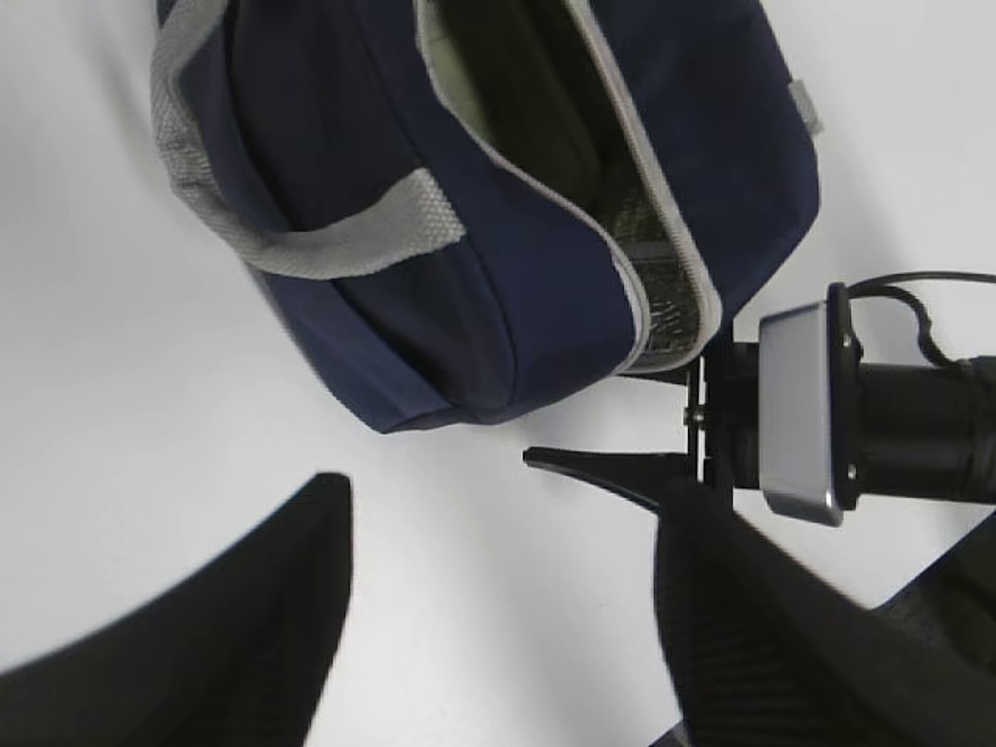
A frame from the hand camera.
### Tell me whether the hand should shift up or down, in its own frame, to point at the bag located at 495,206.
Go up.

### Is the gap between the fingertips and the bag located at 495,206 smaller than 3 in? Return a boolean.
false

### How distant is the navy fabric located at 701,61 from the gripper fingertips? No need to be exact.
That's about 20 cm.

